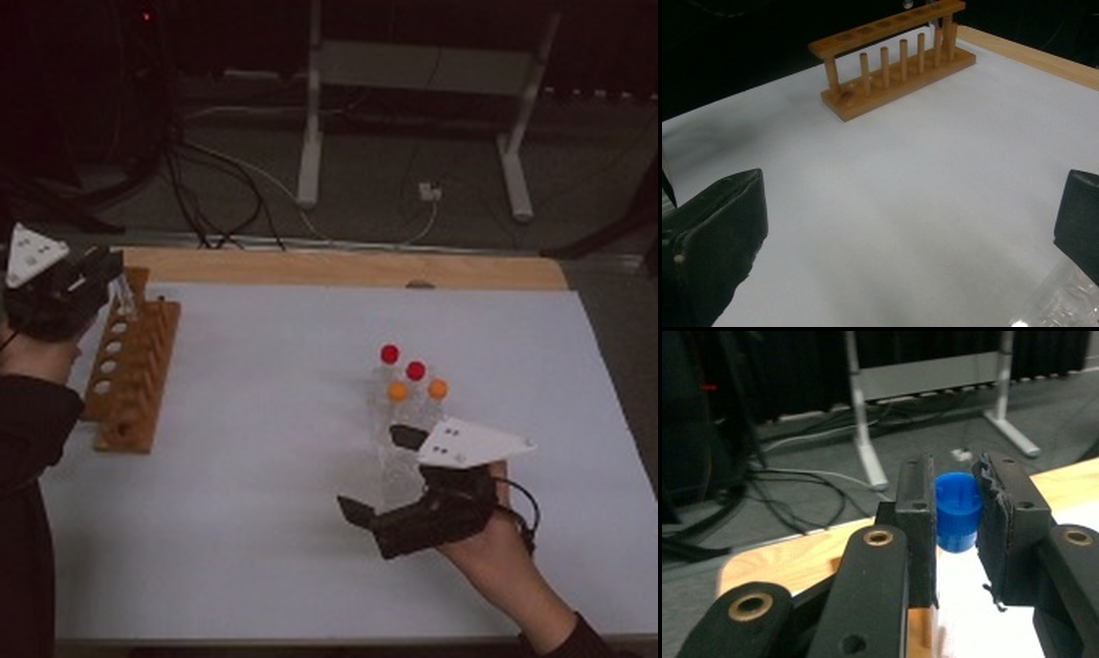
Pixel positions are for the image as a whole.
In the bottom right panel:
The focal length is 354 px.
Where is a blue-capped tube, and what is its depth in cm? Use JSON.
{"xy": [956, 512], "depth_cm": 9.1}
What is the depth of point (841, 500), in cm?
142.6
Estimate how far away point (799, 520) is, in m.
1.33
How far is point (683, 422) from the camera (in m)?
1.15
